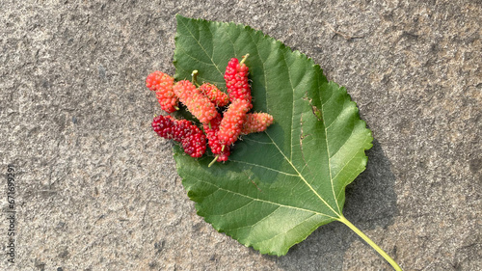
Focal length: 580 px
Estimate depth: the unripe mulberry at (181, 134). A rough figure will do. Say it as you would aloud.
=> Twenty-six centimetres.
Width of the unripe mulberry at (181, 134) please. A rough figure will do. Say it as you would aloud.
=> One centimetre.
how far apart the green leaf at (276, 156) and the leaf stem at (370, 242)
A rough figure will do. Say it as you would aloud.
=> Six centimetres.
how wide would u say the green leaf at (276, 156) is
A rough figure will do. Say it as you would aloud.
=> Nine centimetres.
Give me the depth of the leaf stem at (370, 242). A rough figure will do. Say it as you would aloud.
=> Twenty-seven centimetres.
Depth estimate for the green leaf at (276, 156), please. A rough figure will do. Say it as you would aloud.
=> Twenty-six centimetres.
